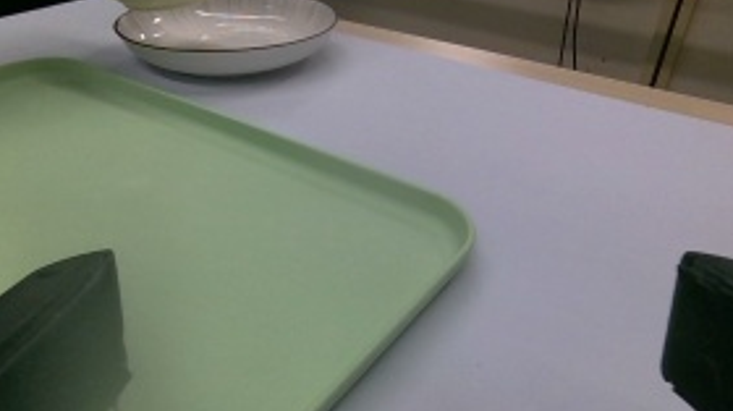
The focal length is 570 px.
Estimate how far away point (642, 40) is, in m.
1.354
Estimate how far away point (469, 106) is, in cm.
39.0
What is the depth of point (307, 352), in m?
0.210
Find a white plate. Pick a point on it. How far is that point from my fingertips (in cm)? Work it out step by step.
Where the fingertips would meet: pixel (387, 265), depth ≈ 11.2 cm
White plate: pixel (247, 30), depth ≈ 51.0 cm
Ahead = object depth - fingertip depth = 51.0 - 11.2 = 39.8 cm
Right of the fingertips ≈ -9.4 cm
Down from the fingertips ≈ -18.8 cm
Distance = √(ahead² + right² + down²) = √(39.8² + (-9.4)² + (-18.8)²) = 45.0 cm
